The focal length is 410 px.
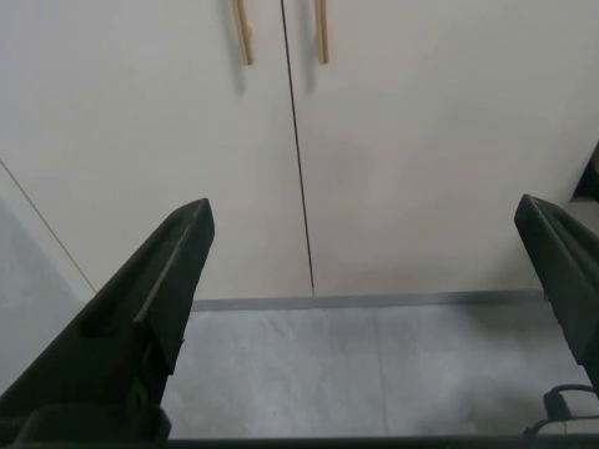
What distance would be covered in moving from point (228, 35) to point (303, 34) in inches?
3.00

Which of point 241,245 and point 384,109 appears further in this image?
point 241,245

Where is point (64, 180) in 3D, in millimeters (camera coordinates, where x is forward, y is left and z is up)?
(560, 308, 58)

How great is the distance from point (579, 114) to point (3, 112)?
68.2 cm

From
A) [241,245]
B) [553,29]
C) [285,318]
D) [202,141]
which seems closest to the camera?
[553,29]

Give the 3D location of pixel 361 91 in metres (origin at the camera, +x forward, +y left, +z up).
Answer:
(0.454, -0.070, 0.150)

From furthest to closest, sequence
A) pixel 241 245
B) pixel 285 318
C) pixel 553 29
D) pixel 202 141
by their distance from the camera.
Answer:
pixel 285 318 → pixel 241 245 → pixel 202 141 → pixel 553 29

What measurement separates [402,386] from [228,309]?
364 mm

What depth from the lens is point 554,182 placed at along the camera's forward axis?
535 millimetres

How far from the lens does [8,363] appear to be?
0.600 metres

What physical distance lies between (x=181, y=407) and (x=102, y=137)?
1.531 ft

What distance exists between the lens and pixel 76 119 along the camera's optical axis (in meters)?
0.497

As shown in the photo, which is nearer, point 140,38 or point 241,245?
point 140,38

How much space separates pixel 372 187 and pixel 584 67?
281mm

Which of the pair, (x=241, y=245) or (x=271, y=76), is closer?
(x=271, y=76)

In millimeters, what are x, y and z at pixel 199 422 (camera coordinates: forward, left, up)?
(693, 168, -334)

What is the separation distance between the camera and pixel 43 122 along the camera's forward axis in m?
0.504

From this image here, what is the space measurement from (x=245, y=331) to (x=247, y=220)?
29.0cm

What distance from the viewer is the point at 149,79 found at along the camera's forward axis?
0.457m

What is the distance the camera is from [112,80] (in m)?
0.461

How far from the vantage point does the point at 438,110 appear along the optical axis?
0.466m

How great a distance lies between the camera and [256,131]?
0.494m

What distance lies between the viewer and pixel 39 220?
61.9 cm
